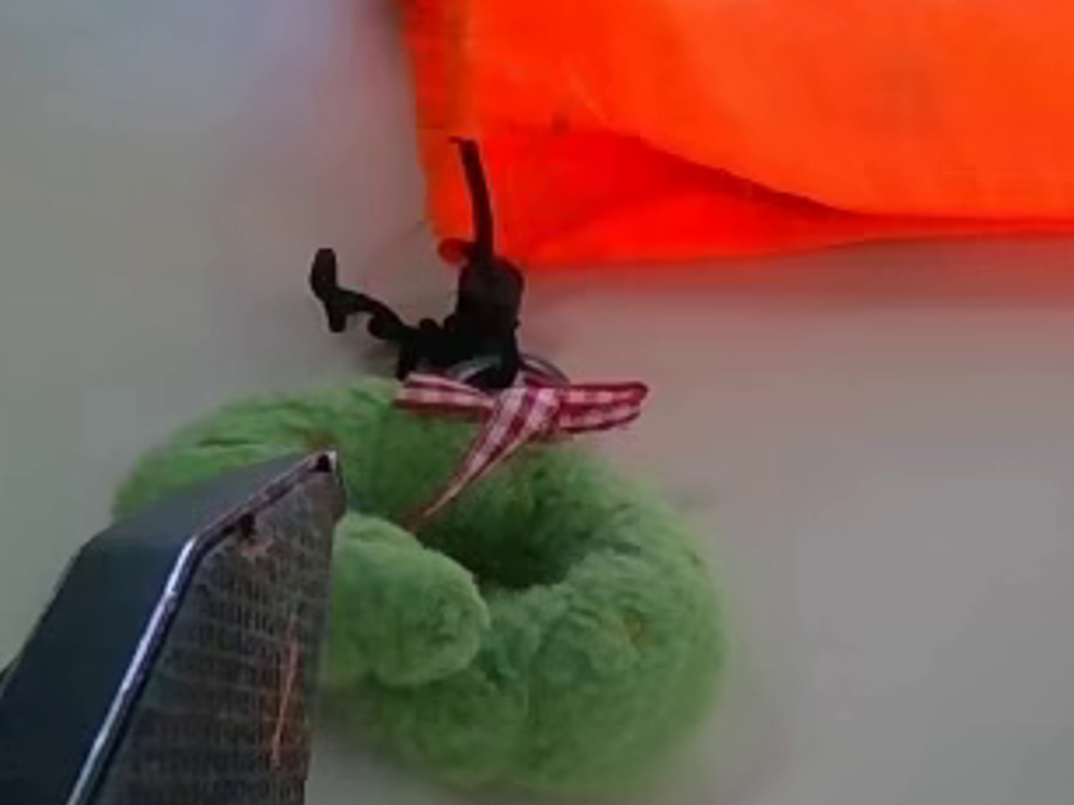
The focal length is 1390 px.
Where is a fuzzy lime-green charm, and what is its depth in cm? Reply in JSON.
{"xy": [526, 645], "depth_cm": 15.1}
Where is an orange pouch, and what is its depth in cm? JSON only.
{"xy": [774, 50], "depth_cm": 24.1}
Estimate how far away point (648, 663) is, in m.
0.15
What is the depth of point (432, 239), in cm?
22.9
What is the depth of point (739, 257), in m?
0.24
